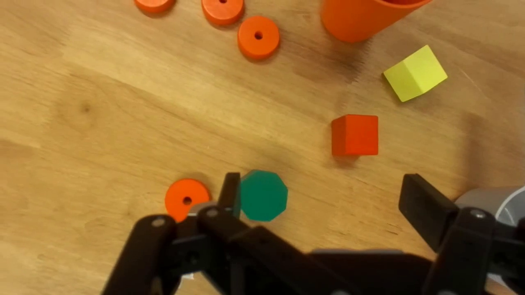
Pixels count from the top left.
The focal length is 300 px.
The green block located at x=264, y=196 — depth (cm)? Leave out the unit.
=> 22.4
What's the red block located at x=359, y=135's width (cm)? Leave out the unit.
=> 4.0
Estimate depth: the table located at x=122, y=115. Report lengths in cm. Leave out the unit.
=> 25.3
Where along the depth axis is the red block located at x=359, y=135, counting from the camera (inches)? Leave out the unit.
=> 9.6
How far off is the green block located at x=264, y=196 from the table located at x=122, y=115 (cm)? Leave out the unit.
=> 13.8
